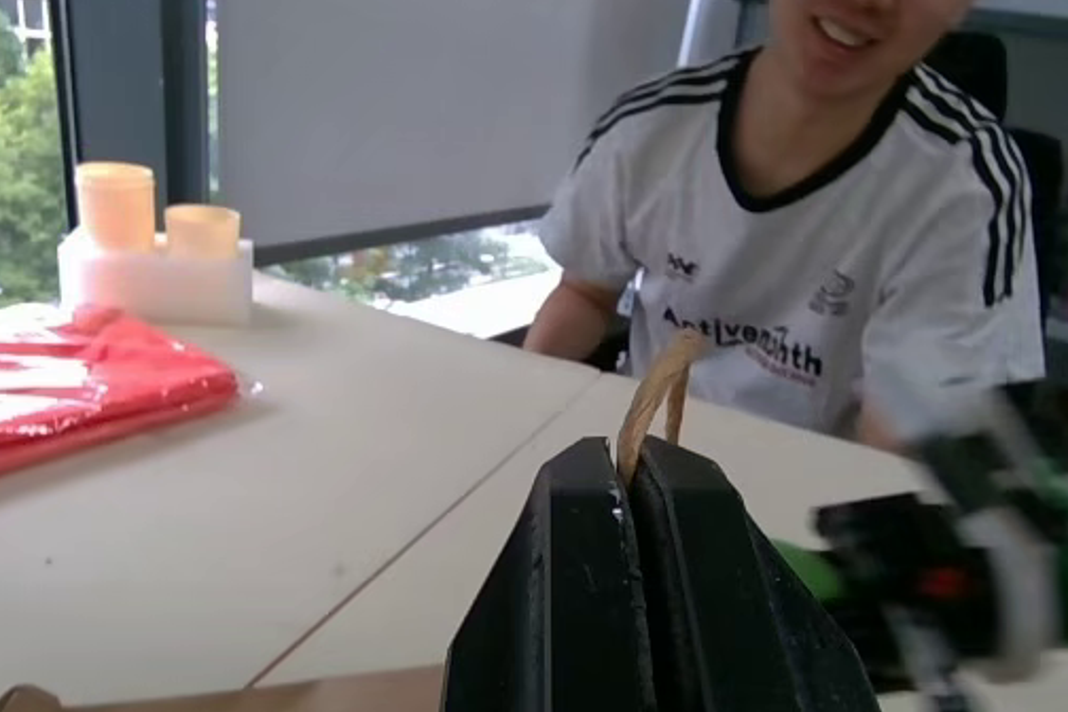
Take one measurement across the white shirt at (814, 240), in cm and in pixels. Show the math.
Real size ≈ 47.6 cm
Opposite edges: (560, 263), (1029, 222)
Size in the image = √((1029 − 560)² + (263 − 222)²) = 471 px
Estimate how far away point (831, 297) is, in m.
0.778
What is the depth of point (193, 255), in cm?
66.9
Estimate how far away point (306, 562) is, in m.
0.420
